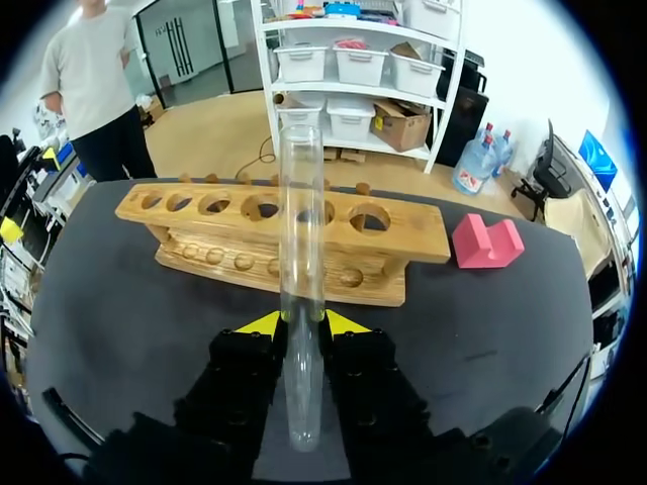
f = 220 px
**Do you see a wooden rack anywhere? Write 1 for yes and 0 for no.**
1

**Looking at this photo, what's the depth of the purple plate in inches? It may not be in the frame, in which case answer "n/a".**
n/a

**Depth of pixel x=143, y=309 from the viewer in inches?**
6.3 inches.

**Pixel x=228, y=407 — depth in inches?**
1.8 inches.

